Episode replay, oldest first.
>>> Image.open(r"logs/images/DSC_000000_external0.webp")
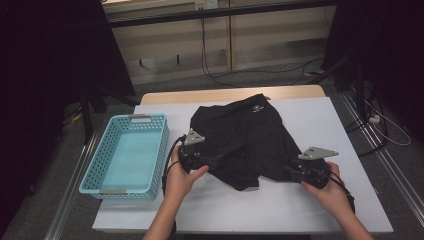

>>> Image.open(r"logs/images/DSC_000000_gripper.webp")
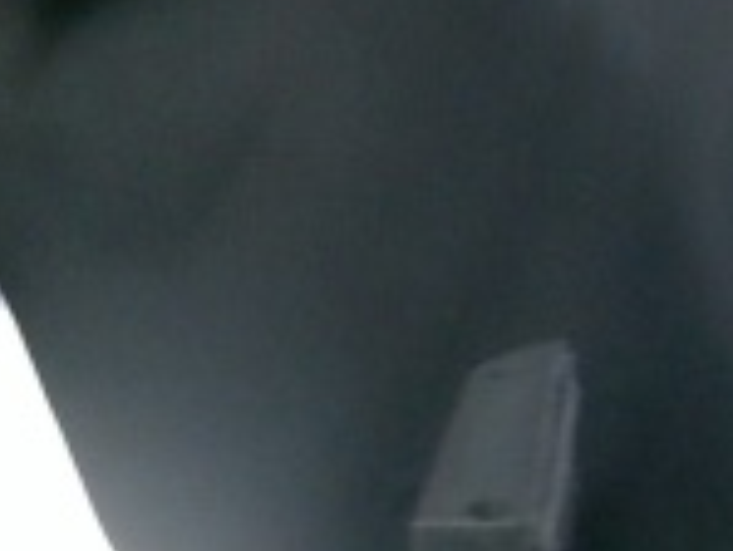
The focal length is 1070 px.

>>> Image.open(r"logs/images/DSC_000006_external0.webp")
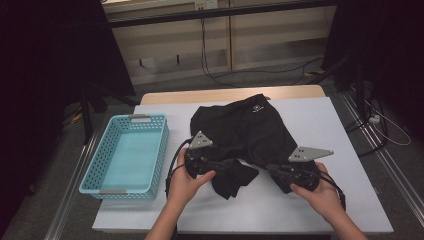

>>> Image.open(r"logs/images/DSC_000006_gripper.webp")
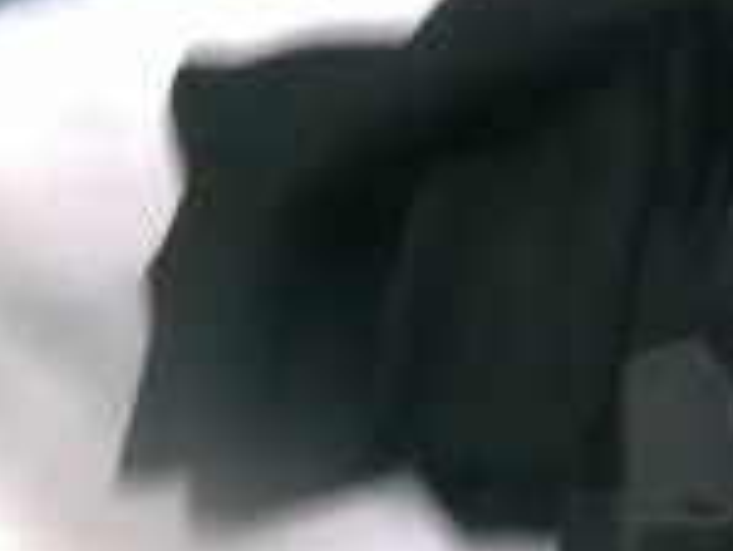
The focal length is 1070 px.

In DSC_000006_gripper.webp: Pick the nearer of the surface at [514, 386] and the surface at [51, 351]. the surface at [514, 386]
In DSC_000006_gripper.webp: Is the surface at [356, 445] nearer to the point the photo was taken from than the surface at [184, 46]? yes
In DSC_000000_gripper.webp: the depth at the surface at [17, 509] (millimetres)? 140 millimetres
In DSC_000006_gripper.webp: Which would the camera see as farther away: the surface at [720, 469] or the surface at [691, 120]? the surface at [691, 120]
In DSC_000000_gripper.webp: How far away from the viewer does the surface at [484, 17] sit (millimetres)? 158 millimetres
